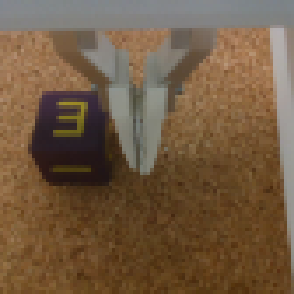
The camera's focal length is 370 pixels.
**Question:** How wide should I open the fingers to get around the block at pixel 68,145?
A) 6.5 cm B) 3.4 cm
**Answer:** B

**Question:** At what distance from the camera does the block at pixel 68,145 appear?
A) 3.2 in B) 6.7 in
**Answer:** B

